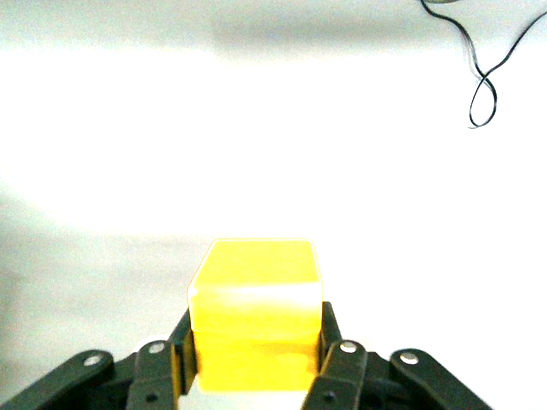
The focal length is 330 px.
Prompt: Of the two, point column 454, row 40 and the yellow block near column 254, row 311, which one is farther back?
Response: Point column 454, row 40.

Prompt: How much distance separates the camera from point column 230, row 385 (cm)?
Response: 13.7 cm.

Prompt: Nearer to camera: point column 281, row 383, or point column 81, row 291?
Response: Point column 281, row 383.

